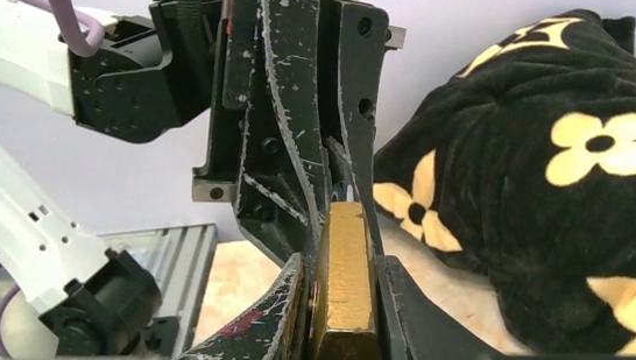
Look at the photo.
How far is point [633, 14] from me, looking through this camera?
About 67.6 centimetres.
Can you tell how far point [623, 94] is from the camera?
About 48.5 centimetres.
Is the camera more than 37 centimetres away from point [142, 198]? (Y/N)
Y.
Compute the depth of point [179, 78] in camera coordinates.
About 29.7 centimetres.
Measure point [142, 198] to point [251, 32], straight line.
About 63.2 centimetres.
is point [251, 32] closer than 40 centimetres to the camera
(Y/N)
Y.
